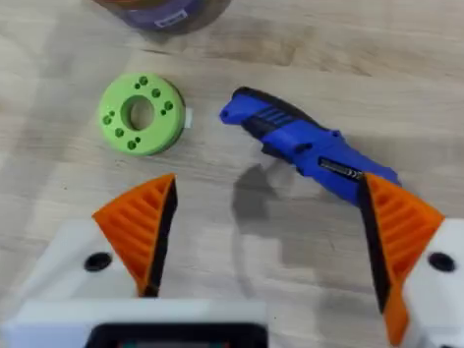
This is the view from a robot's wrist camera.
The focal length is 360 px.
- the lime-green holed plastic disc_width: 92 mm
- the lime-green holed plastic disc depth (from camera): 379 mm
